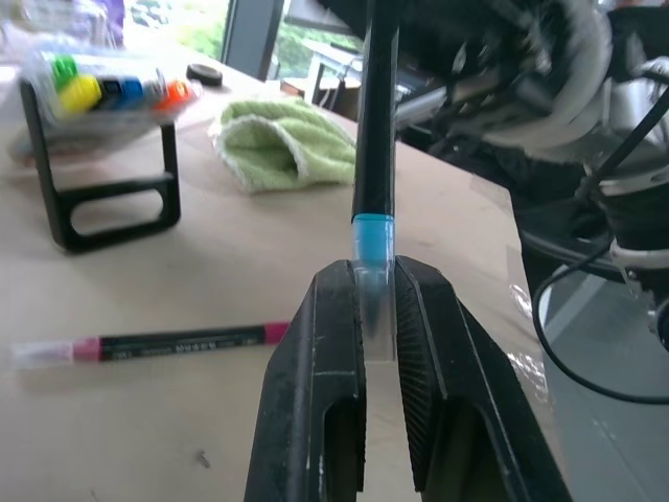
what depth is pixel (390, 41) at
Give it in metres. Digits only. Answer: 0.118
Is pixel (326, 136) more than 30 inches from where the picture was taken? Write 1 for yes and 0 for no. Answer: 0
